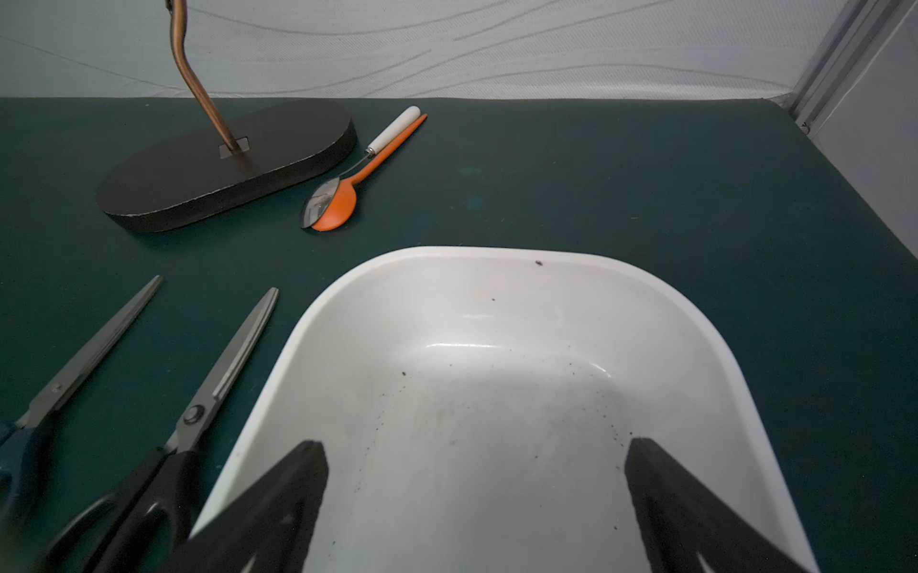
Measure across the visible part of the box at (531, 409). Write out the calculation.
Actual size ≈ 16.9 cm
Endpoints: (252, 409), (756, 409)
Apparent size = 756 − 252 = 504 px
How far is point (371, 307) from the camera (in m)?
0.15
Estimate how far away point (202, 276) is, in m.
0.24
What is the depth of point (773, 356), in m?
0.18
